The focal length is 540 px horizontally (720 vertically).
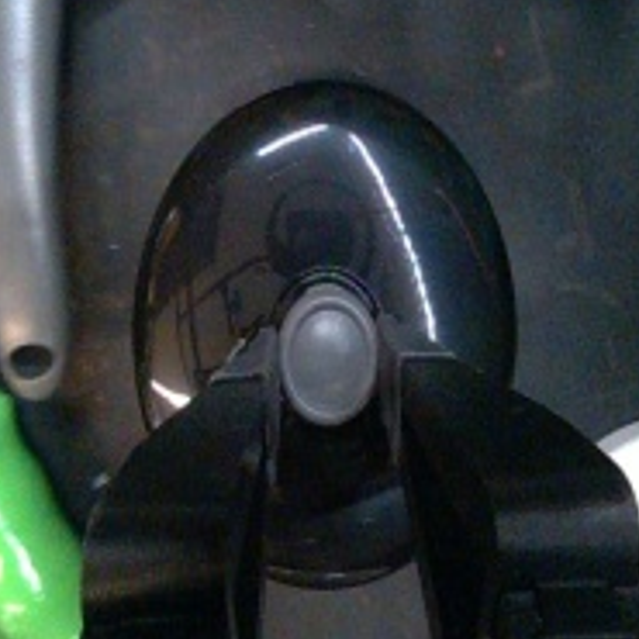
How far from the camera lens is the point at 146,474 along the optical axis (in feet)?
0.264

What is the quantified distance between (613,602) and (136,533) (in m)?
0.063

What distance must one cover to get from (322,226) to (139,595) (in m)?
0.087

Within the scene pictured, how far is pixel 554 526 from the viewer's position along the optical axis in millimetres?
73

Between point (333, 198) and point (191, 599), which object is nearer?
point (191, 599)

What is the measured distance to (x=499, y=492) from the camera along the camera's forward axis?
2.98 inches

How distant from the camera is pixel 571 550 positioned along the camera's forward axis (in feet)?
0.240

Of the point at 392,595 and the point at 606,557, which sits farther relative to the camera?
the point at 392,595

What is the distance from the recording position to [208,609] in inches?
2.82

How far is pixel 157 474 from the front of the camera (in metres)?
0.080

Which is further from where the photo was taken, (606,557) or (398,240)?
(398,240)

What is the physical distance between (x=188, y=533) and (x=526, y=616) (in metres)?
0.045

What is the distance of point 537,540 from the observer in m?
0.073

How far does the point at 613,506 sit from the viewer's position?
0.074m

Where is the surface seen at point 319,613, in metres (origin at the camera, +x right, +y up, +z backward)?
(0.000, -0.071, -0.180)

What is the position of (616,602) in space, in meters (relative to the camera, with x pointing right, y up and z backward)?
(0.039, -0.028, -0.073)
